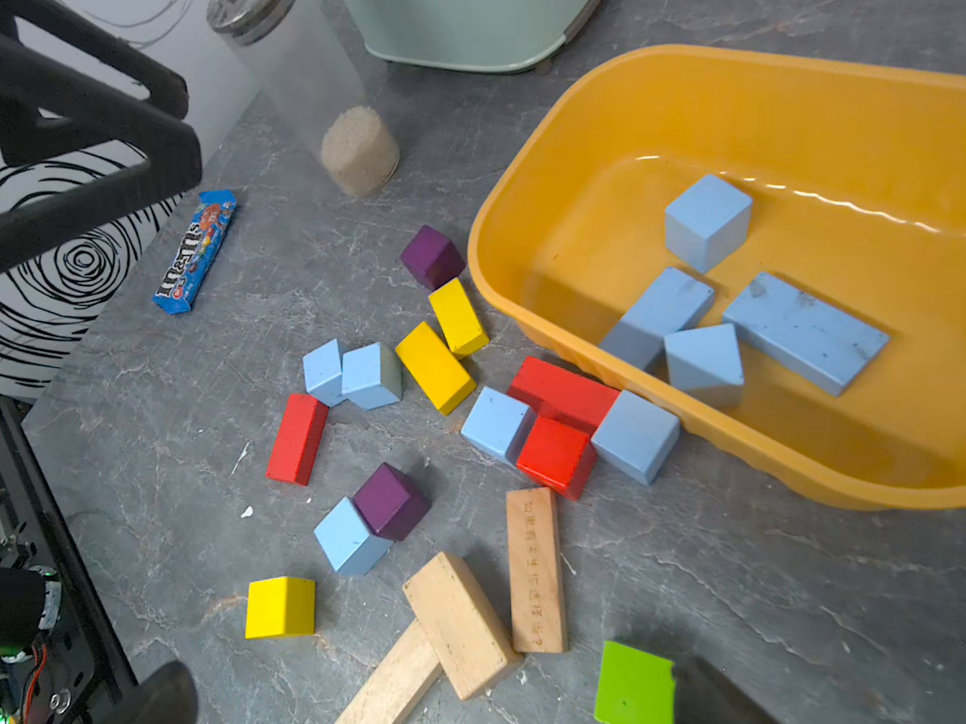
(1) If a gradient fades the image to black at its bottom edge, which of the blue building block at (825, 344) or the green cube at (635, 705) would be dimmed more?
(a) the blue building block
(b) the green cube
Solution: b
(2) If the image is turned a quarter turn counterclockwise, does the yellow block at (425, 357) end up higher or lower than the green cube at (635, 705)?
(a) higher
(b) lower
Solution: b
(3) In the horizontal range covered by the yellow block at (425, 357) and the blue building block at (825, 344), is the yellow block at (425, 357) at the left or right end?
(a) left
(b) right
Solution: a
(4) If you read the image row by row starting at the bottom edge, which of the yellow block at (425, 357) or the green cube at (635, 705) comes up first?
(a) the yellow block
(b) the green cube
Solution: b
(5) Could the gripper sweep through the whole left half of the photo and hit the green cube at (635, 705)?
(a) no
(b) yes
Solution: a
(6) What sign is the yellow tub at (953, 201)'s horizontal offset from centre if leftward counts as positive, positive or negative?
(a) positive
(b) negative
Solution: b
